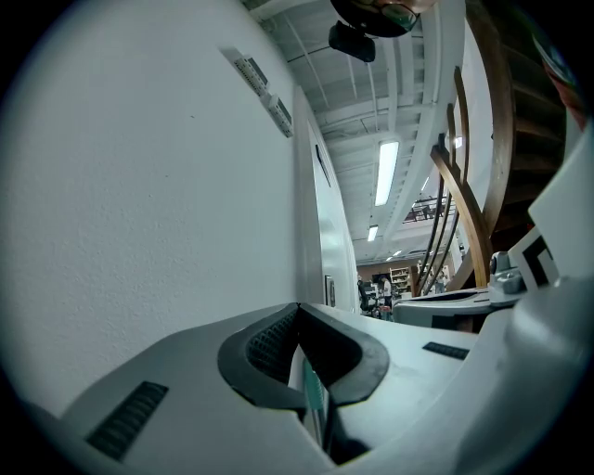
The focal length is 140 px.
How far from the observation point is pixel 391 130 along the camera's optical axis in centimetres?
98.6

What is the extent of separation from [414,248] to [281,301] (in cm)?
615.2

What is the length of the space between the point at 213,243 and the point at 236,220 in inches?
1.38

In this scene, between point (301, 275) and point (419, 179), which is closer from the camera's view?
point (301, 275)

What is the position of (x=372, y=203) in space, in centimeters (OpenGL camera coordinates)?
(160.6, 70.0, -278.3)

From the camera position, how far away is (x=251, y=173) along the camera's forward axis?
16.2 centimetres

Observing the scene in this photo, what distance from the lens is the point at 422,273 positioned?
2.214 metres

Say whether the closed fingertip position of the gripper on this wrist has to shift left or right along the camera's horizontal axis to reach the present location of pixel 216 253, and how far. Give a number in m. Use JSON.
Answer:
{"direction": "left", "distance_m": 0.073}

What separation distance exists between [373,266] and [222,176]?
5.502m

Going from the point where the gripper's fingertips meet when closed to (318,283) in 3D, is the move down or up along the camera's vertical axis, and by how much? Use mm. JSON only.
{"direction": "down", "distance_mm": 35}

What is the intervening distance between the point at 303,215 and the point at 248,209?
0.549 feet

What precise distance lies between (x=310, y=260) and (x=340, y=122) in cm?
131.3

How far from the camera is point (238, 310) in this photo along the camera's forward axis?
4.36 inches

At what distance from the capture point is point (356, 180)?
211.7cm

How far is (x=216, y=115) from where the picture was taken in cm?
11.1

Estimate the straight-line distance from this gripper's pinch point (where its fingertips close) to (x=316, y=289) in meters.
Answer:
0.150

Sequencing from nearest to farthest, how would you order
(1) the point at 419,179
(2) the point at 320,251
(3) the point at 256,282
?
(3) the point at 256,282
(2) the point at 320,251
(1) the point at 419,179

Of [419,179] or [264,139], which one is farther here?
[419,179]

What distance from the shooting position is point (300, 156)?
358 millimetres

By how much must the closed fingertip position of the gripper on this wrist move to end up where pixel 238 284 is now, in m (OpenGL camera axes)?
(-0.062, 0.010, -0.007)

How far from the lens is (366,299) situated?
11.886ft

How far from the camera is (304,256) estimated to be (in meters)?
0.272

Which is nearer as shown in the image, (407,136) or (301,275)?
(301,275)

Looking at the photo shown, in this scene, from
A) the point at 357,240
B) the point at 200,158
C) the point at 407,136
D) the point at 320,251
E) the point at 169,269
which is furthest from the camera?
the point at 357,240

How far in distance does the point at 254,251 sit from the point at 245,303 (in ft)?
0.177

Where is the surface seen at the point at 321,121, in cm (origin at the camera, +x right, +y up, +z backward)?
(20.4, 98.7, -101.0)

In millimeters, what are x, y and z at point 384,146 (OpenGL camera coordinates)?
(858, 893, -1123)
